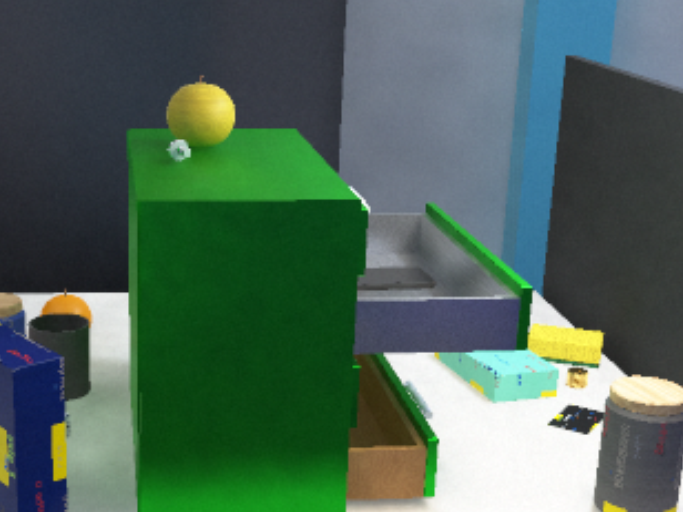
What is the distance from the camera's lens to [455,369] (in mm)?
1736

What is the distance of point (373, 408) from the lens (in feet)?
5.018

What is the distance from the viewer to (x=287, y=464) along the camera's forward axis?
4.142 feet

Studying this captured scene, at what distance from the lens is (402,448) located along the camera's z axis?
1307 mm

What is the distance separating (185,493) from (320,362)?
0.667 feet

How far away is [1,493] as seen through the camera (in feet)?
3.800

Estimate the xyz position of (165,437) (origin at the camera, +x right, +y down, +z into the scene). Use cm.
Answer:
(-18.5, 19.1, 122.7)

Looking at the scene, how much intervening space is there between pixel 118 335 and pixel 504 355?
58.9 centimetres

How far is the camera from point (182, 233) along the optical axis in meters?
1.171

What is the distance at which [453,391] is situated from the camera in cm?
167.0

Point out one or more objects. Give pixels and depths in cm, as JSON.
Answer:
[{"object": "sponge", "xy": [566, 344], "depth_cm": 178.9}, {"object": "jar", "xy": [641, 451], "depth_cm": 128.9}]

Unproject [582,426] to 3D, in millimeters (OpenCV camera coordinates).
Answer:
(311, 223, 1573)

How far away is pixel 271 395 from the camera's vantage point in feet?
4.059

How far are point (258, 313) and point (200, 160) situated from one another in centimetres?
24.1
